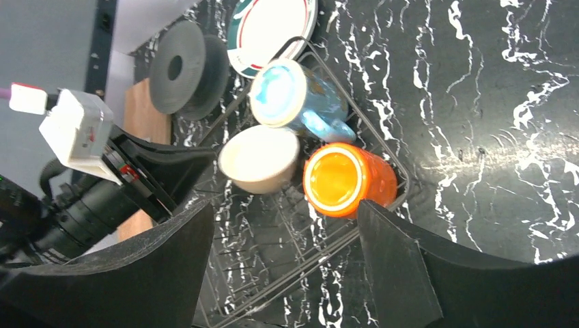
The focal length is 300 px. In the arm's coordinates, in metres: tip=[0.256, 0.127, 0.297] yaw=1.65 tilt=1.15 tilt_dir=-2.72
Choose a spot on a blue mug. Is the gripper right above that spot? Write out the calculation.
Blue mug: pixel (296, 102)
Going straight down, the gripper lands at: (416, 208)
Error right in the image ≈ -0.085 m
Error up in the image ≈ 0.118 m
Image right, in the arm's axes = (cos(yaw), sin(yaw)) = (cos(1.65), sin(1.65)) = (-0.079, 0.997)
Image up, in the arm's axes = (-sin(yaw), cos(yaw)) = (-0.997, -0.079)
Move = error right × image right + error up × image up = -0.085 × (-0.079, 0.997) + 0.118 × (-0.997, -0.079) = (-0.111, -0.094) m
New position = tip + move = (0.256, 0.127) + (-0.111, -0.094) = (0.145, 0.033) m
Length of the move = √((-0.111)² + (-0.094)²) = 0.145 m
Lined up (within 0.02 m)? 0.145 ≥ 0.02, so no
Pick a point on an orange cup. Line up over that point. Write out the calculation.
Orange cup: pixel (348, 177)
Going straight down, the gripper lands at: (416, 208)
Error right in the image ≈ -0.042 m
Error up in the image ≈ 0.033 m
Image right, in the arm's axes = (cos(yaw), sin(yaw)) = (cos(1.65), sin(1.65)) = (-0.079, 0.997)
Image up, in the arm's axes = (-sin(yaw), cos(yaw)) = (-0.997, -0.079)
Move = error right × image right + error up × image up = -0.042 × (-0.079, 0.997) + 0.033 × (-0.997, -0.079) = (-0.030, -0.044) m
New position = tip + move = (0.256, 0.127) + (-0.030, -0.044) = (0.226, 0.083) m
Length of the move = √((-0.030)² + (-0.044)²) = 0.053 m
Already lined up (within 0.02 m)? 0.053 ≥ 0.02, so no
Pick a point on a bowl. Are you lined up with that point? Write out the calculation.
Bowl: pixel (258, 155)
Going straight down, the gripper lands at: (416, 208)
Error right in the image ≈ -0.184 m
Error up in the image ≈ 0.077 m
Image right, in the arm's axes = (cos(yaw), sin(yaw)) = (cos(1.65), sin(1.65)) = (-0.079, 0.997)
Image up, in the arm's axes = (-sin(yaw), cos(yaw)) = (-0.997, -0.079)
Move = error right × image right + error up × image up = -0.184 × (-0.079, 0.997) + 0.077 × (-0.997, -0.079) = (-0.062, -0.190) m
New position = tip + move = (0.256, 0.127) + (-0.062, -0.190) = (0.194, -0.063) m
Length of the move = √((-0.062)² + (-0.190)²) = 0.200 m
Lined up (within 0.02 m)? 0.200 ≥ 0.02, so no
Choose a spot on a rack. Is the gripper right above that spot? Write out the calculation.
Rack: pixel (270, 252)
Going straight down, the gripper lands at: (416, 208)
Error right in the image ≈ -0.241 m
Error up in the image ≈ -0.070 m
Image right, in the arm's axes = (cos(yaw), sin(yaw)) = (cos(1.65), sin(1.65)) = (-0.079, 0.997)
Image up, in the arm's axes = (-sin(yaw), cos(yaw)) = (-0.997, -0.079)
Move = error right × image right + error up × image up = -0.241 × (-0.079, 0.997) + (-0.070) × (-0.997, -0.079) = (0.089, -0.235) m
New position = tip + move = (0.256, 0.127) + (0.089, -0.235) = (0.345, -0.108) m
Length of the move = √(0.089² + (-0.235)²) = 0.251 m
Lined up (within 0.02 m)? 0.251 ≥ 0.02, so no
